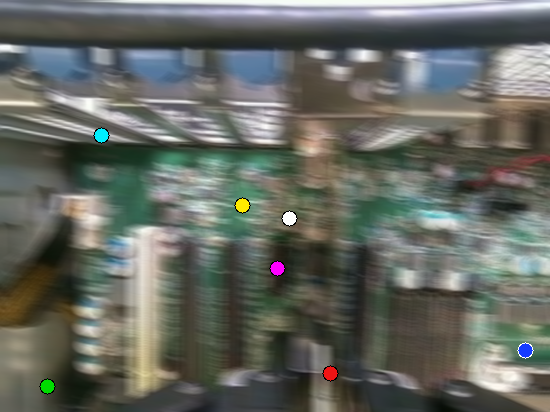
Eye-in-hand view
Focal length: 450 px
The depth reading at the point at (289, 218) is 21.5 centimetres.
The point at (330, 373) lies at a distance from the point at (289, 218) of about 9.5 centimetres.
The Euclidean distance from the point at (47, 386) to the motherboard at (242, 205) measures 12.2 centimetres.
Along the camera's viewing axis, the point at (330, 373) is 13.2 centimetres out.
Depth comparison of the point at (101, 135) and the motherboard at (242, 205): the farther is the motherboard at (242, 205).
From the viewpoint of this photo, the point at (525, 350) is 21.8 centimetres away.
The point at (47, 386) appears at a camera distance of 20.0 centimetres.
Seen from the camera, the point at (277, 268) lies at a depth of 21.1 centimetres.
